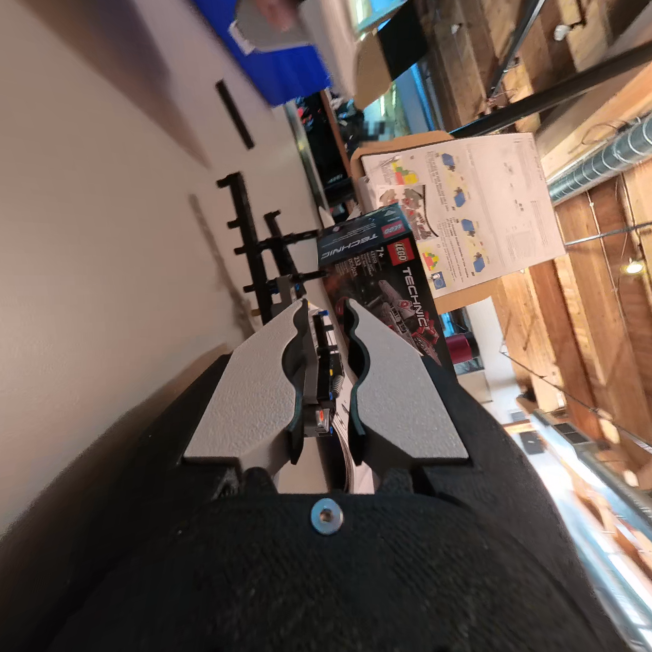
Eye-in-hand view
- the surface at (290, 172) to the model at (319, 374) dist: 37.2 centimeters.
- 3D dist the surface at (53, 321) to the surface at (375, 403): 9.7 centimeters.
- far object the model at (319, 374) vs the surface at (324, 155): The surface at (324, 155).
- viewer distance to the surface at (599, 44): 280.6 centimeters.
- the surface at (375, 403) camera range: 7.6 centimeters.
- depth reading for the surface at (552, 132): 293.8 centimeters.
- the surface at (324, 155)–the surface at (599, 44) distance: 345.9 centimeters.
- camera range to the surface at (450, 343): 57.4 centimeters.
